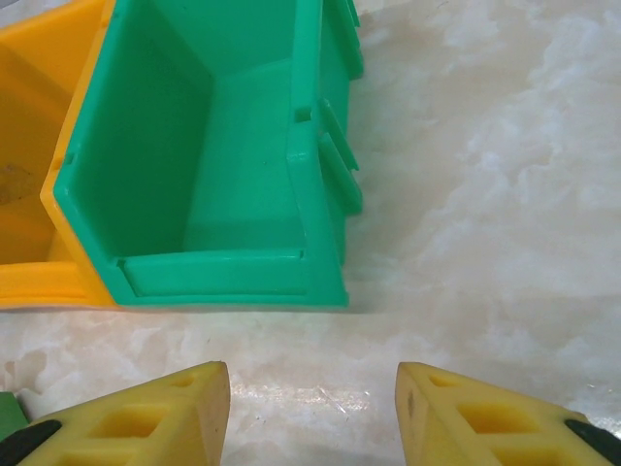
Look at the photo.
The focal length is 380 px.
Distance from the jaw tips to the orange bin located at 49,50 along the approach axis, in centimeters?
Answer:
Approximately 21.5 cm.
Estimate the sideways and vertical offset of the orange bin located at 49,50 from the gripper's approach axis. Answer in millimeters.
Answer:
Shift 176 mm to the left and 75 mm up.
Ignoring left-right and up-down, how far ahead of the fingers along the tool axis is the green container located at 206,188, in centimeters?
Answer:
About 16.0 cm.
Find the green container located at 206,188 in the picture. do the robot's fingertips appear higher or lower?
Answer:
The robot's fingertips are lower in the picture.
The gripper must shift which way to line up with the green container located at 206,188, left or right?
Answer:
Left!
